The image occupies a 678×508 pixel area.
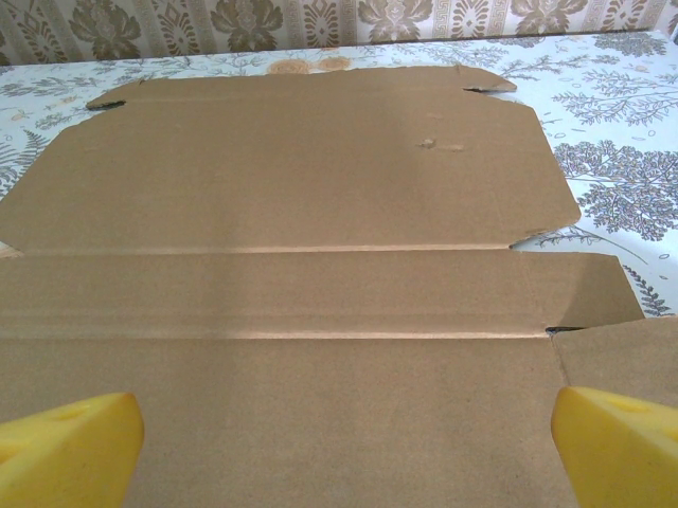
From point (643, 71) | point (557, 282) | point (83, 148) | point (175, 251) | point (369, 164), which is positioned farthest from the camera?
point (643, 71)

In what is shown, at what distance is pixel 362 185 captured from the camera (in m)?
0.258

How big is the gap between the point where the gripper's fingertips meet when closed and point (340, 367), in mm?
88

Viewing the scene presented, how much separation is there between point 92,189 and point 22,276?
0.241 ft

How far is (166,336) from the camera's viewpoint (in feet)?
0.641

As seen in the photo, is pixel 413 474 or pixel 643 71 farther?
pixel 643 71

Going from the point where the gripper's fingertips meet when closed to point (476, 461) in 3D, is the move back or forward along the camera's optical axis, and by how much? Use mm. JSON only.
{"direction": "forward", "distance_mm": 59}

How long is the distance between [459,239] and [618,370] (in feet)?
0.307

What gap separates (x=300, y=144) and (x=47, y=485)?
254 mm

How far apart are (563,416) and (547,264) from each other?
13.5 centimetres

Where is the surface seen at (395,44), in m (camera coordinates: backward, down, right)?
(-0.392, -0.199, 0.051)

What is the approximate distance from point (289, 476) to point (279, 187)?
168 millimetres

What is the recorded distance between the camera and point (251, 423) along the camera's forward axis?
0.166 m

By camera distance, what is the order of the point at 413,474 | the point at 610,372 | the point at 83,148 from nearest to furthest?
the point at 413,474 → the point at 610,372 → the point at 83,148

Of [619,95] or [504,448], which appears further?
[619,95]

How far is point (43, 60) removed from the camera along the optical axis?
1.404 ft

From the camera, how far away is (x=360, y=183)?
260mm

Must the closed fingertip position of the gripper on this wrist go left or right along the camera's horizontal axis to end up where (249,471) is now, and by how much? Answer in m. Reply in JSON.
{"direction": "left", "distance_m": 0.036}

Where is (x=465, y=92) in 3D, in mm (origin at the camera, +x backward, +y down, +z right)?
(-326, -128, 98)

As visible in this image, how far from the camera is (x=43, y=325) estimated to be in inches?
8.03

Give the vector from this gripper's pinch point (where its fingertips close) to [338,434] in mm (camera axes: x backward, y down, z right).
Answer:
(-68, 35, -3)

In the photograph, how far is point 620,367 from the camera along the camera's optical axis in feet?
0.564

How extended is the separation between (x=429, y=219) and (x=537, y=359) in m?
0.094

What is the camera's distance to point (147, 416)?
0.170 meters

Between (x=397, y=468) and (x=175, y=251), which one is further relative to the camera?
(x=175, y=251)

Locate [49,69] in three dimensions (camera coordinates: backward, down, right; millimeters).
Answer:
(-405, -183, -290)

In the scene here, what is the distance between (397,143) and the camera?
0.939ft
